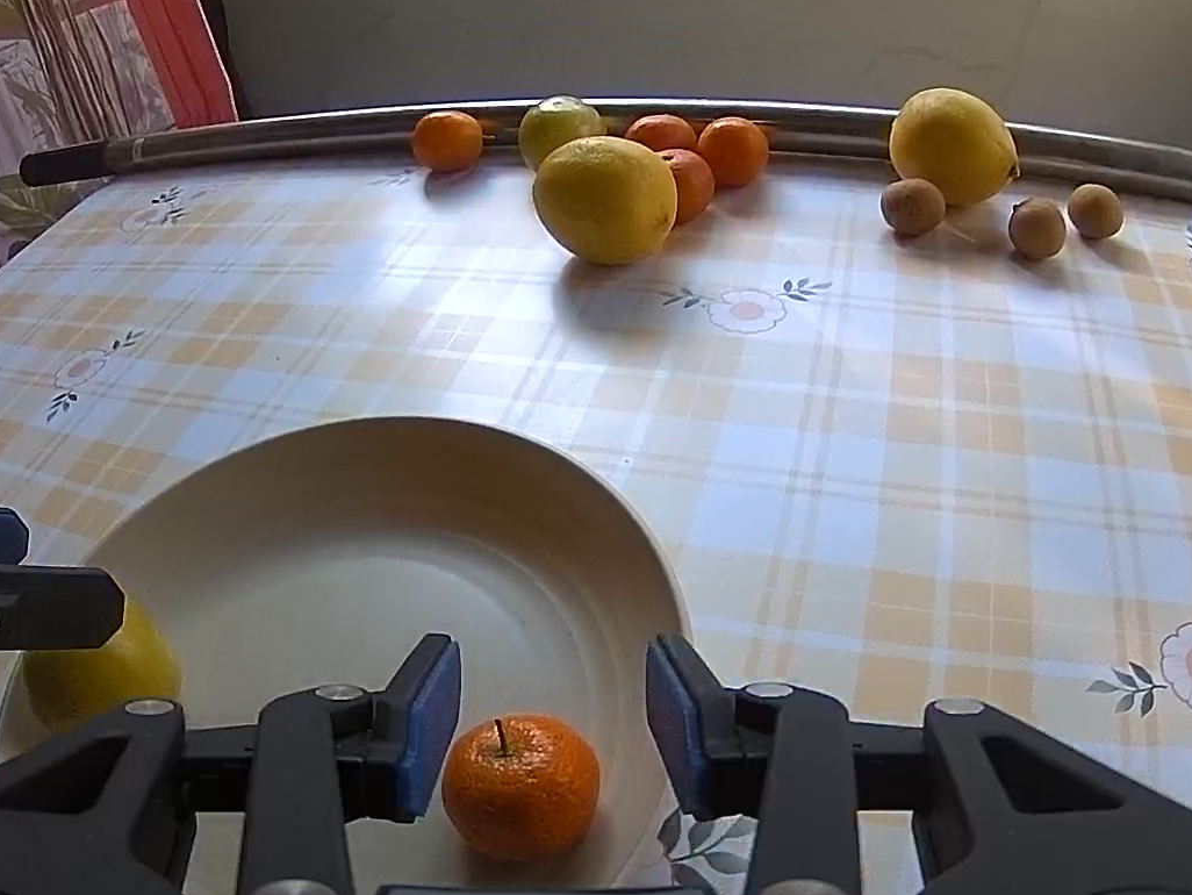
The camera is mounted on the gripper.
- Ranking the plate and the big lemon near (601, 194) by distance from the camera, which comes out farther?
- the big lemon
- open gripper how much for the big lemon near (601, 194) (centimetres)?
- approx. 5.8 cm
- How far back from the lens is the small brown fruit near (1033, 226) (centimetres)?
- approx. 31.1 cm
